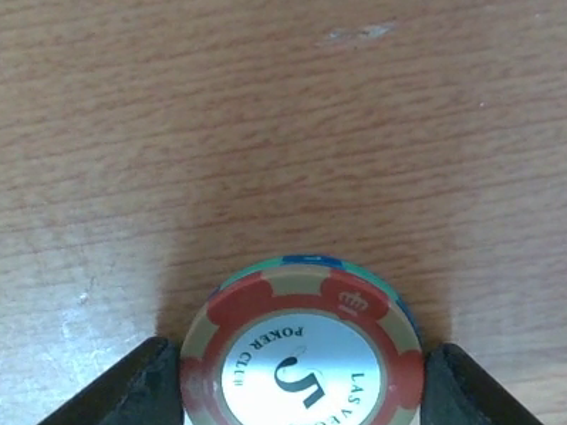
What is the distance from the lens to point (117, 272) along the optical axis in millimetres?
93

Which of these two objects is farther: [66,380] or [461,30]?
[66,380]

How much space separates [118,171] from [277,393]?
43 mm

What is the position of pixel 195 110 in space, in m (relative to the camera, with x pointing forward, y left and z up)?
(0.082, 0.013, 0.015)

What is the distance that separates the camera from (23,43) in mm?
79

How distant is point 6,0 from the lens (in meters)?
0.077

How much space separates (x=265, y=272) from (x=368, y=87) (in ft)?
0.106

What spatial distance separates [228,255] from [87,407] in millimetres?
32

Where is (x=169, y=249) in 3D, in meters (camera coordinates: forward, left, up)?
(0.091, 0.018, -0.006)

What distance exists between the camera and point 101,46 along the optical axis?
0.260ft

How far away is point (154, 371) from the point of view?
7.9 cm

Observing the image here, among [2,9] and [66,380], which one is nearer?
[2,9]

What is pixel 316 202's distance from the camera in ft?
0.286

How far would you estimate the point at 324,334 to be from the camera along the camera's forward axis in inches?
3.47

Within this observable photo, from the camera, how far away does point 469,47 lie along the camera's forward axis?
0.078 m

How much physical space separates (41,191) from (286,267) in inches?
1.58

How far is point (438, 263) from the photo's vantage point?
90 millimetres

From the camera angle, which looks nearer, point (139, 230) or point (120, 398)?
point (120, 398)

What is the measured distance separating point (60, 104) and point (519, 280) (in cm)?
7.7

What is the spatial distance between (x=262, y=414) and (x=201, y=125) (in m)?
0.047

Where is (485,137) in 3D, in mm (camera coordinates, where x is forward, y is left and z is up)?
(82, -30, 11)
